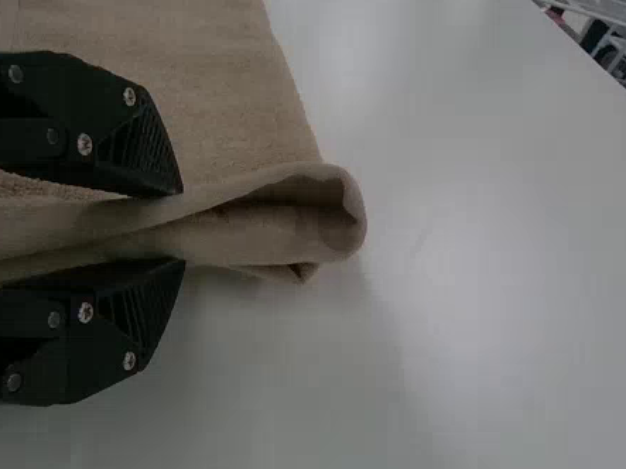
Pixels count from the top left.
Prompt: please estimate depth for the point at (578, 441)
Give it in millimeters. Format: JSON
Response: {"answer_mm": 226}

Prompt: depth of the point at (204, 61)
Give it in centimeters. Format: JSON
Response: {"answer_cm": 35.8}

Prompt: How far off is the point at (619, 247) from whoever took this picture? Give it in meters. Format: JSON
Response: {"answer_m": 0.345}

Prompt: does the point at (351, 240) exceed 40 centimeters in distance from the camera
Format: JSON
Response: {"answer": false}

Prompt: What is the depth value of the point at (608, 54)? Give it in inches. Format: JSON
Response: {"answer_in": 83.9}

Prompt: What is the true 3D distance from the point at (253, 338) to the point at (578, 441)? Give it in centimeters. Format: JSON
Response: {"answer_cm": 14.3}

